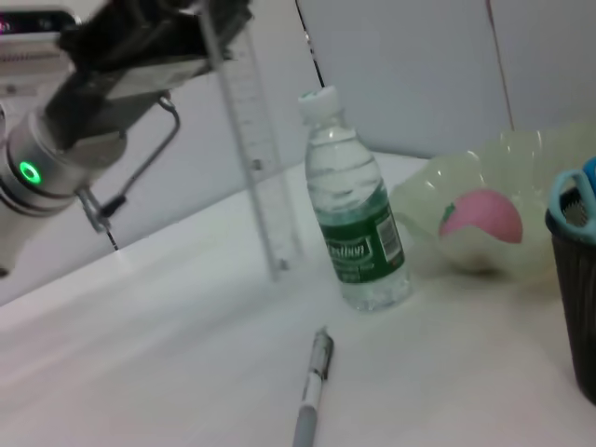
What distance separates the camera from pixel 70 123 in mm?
354

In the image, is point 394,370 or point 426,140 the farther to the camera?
point 426,140

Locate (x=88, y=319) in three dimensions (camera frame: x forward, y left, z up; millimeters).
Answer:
(633, 241, -106)

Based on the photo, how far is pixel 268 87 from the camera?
0.894 m

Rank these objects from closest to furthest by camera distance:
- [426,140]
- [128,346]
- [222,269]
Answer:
[128,346], [222,269], [426,140]

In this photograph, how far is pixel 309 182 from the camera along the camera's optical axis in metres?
0.443

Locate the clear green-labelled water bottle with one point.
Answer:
(354, 228)

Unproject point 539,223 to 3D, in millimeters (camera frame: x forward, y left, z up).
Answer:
(502, -208, 1)

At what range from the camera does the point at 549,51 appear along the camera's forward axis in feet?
1.707

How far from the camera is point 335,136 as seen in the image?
42.1cm

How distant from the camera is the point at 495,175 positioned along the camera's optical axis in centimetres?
56.6

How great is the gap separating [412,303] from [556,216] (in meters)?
0.187

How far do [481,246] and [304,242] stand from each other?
10.16 inches

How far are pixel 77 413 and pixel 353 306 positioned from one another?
0.243m

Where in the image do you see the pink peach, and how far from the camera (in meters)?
[481, 221], 0.436 meters

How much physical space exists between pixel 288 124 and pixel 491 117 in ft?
1.243

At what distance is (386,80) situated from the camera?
77.8cm

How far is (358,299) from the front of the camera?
46.3 cm

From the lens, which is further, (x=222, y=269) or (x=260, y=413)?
(x=222, y=269)
